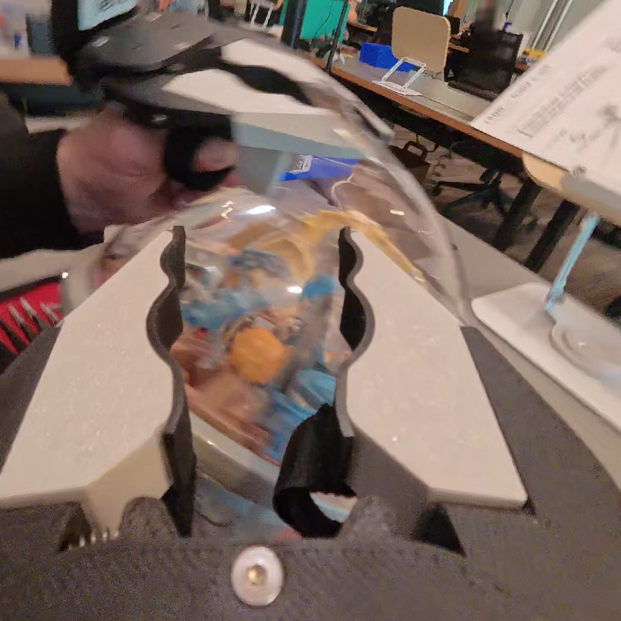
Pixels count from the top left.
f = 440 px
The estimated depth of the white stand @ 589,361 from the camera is 50.1 centimeters.
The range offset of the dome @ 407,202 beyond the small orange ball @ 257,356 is 3.6 centimeters.
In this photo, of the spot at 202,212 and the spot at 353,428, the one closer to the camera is the spot at 353,428.
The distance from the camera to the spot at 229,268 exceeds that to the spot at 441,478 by 10.6 centimeters.
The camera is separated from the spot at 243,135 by 19.0 centimeters.
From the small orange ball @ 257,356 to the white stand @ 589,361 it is 45.6 centimeters.
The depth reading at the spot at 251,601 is 5.1 centimeters.
